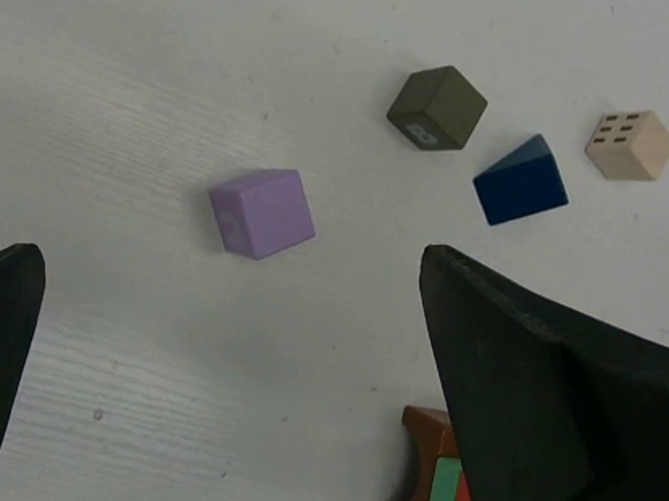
(1) Moving the olive cube near (439,108) which way, left or right, would make it more off-centre in the picture?
Solution: Right.
(2) To spot the blue roof-shaped block near (523,181) near the end of an edge-to-edge sweep of the photo, should the sweep begin at the left or right edge?
Solution: Left.
(3) Assuming the lens faces north, is the beige cube near (632,145) east or west of the blue roof-shaped block near (523,181)?
Solution: East.
(4) If the arm carries something sideways from the purple cube near (261,211) to the beige cube near (632,145), which direction does it move across the picture, right or left?
Solution: Right.
(5) If the image were wrongly displayed as its mirror image, which way would one look from the olive cube near (439,108) to find the purple cube near (261,211), left or right?
Solution: Right.
